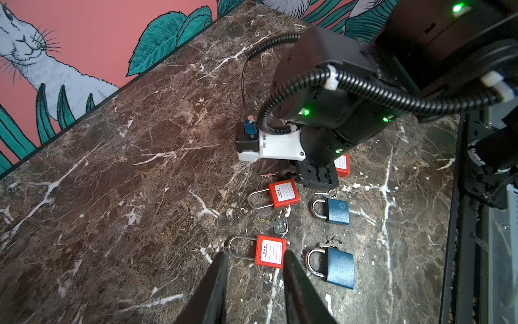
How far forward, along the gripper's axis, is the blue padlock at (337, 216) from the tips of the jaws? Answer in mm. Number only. 167
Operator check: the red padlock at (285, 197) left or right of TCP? right
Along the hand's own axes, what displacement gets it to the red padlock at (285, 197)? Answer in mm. right by 57, down by 110, forward by 186
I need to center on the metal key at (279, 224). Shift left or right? right
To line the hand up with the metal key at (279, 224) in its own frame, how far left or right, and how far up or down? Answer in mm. right by 47, down by 145
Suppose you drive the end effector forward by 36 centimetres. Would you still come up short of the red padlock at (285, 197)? No.
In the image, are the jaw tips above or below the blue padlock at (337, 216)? Below.
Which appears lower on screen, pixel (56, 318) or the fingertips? Pixel (56, 318).
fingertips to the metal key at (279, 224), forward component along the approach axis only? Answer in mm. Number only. 164
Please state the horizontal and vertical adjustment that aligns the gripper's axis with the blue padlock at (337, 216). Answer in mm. right by 143, down by 133
